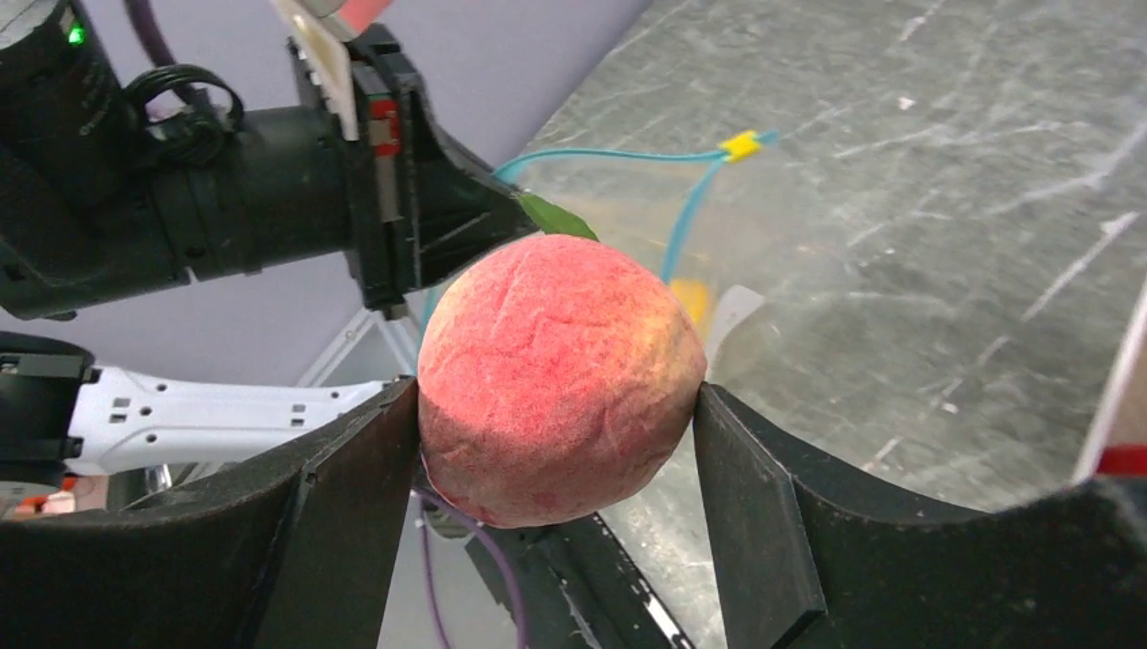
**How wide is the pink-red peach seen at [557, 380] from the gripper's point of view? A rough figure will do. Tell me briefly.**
Probably around 63 millimeters.

